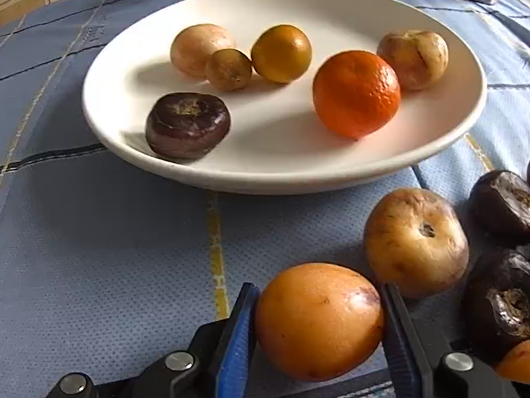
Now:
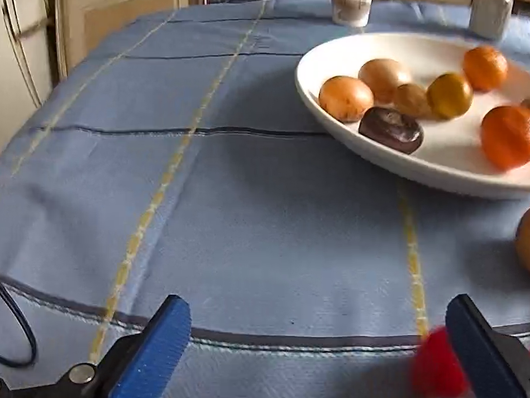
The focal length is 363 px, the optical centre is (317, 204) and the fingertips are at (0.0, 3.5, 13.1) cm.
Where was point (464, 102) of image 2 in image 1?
[299, 58]
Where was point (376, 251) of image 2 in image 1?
[181, 292]
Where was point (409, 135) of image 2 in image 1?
[204, 124]
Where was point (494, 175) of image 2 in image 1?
[332, 155]
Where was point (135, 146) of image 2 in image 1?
out of view
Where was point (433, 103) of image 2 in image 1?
[260, 69]
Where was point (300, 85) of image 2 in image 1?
[85, 87]
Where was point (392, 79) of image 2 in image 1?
[205, 50]
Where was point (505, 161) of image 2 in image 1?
[349, 129]
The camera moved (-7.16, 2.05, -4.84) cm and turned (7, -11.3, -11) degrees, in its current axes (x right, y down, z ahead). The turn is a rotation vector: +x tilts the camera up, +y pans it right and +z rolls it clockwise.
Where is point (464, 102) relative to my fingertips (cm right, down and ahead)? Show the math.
In image 1: (299, 58)
Lens distortion: too large to triangulate
Estimated depth ≈ 26.2 cm
Right of the camera ≈ 11.6 cm
Down from the camera ≈ -8.1 cm
From the fingertips = (right, down, depth) - fingertips = (11.6, -8.1, 26.2) - (0.0, 3.5, 13.1) = (11.6, -11.6, 13.1) cm
If I closed now, would that point be between the fingertips? no
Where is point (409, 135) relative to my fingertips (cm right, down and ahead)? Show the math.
In image 1: (204, 124)
Lens distortion: small
With the camera's turn undone = (204, 124) rotated by (-7, 11.3, 11) degrees = (292, 159)
Disparity in x = 292 - 409 = -117 px
Pixels from centre = 292 - 317 = -25 px
Depth = (focal length × move right - pixels from centre × move ahead) / disparity = (363 × (-7.16) - (-25) × (-4.84)) / (-117) = (-2599.08 - 121) / (-117) = -2720.08 / (-117) = 23.2 cm
Right of the camera ≈ 6.1 cm
Down from the camera ≈ -4.6 cm
From the fingertips = (right, down, depth) - fingertips = (6.1, -4.6, 23.2) - (0.0, 3.5, 13.1) = (6.1, -8.1, 10.1) cm
If I closed now, would that point be between the fingertips? no
